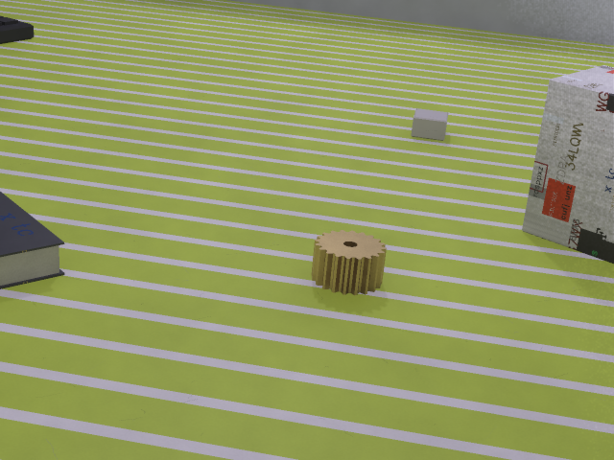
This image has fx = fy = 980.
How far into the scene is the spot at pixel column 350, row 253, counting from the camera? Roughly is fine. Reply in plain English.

Depth: 47 centimeters.

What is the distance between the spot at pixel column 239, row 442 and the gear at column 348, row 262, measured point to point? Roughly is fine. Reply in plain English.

It comes to 13 centimeters.

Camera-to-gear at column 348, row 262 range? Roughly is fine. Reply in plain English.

46 centimeters from the camera.

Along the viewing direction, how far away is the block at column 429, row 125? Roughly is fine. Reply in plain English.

Looks like 71 centimeters.

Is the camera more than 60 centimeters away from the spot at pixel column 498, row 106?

yes

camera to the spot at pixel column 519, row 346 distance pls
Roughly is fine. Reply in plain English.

I'd estimate 43 centimeters.

